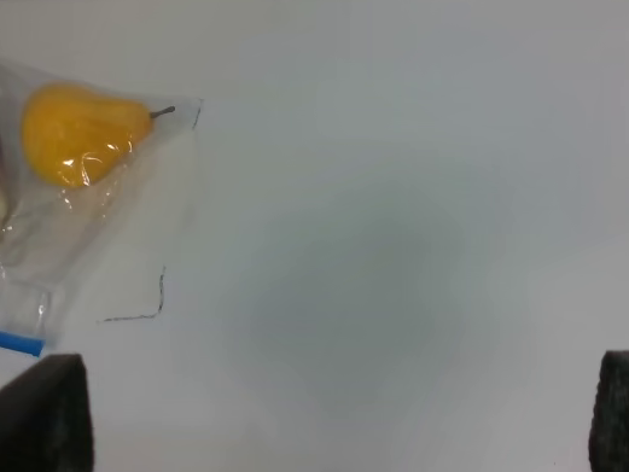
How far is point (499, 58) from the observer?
22.44 inches

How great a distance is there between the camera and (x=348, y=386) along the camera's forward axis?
0.398 meters

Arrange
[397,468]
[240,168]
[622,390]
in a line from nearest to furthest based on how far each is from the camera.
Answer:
[622,390] → [397,468] → [240,168]

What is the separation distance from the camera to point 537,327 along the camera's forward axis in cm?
41.2

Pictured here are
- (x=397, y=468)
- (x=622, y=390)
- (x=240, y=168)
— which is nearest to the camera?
(x=622, y=390)

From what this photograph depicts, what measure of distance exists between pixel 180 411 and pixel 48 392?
0.301m

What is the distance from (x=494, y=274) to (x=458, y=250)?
2.7 cm

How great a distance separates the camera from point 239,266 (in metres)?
0.455

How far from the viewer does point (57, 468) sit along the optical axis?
109 mm

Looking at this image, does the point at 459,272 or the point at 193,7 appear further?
the point at 193,7

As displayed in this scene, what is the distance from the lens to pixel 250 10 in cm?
63.5

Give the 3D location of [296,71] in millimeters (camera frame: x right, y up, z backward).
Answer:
(-14, 129, -576)

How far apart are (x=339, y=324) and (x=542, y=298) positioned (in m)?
0.117

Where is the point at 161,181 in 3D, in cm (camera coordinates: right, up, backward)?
(-10.6, 3.7, -50.7)

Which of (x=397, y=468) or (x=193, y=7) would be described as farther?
(x=193, y=7)

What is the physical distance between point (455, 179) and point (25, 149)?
11.51 inches

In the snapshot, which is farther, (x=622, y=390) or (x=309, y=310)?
(x=309, y=310)

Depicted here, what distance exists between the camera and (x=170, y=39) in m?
0.614

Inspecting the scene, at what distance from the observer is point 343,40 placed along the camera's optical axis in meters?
0.598

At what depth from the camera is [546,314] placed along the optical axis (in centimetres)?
41.7

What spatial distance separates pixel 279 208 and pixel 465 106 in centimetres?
16.2

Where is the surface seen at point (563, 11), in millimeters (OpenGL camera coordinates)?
(205, 185, -604)

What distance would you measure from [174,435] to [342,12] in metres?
0.389
